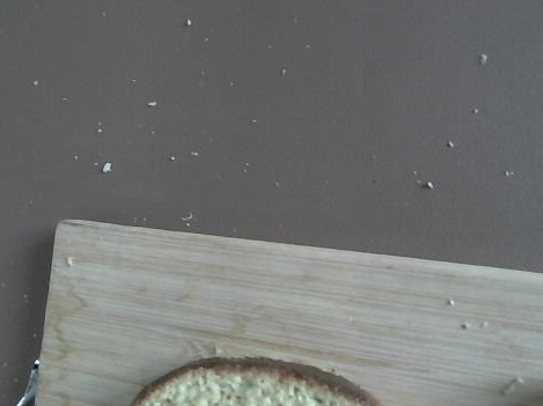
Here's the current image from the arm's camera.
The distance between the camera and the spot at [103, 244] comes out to 22.7 cm.
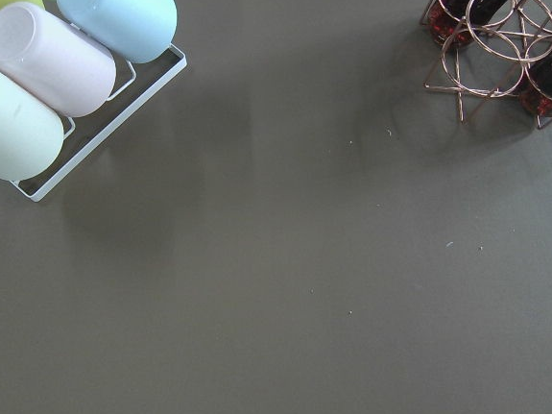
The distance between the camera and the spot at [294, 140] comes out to 49.1 cm.
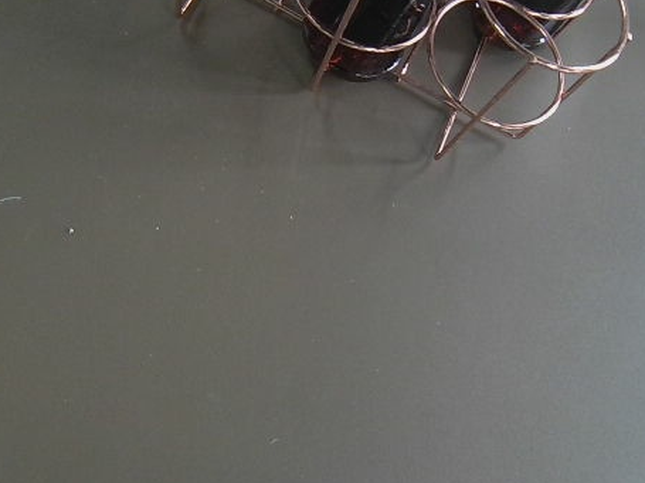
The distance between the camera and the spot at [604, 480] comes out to 38.0 cm.
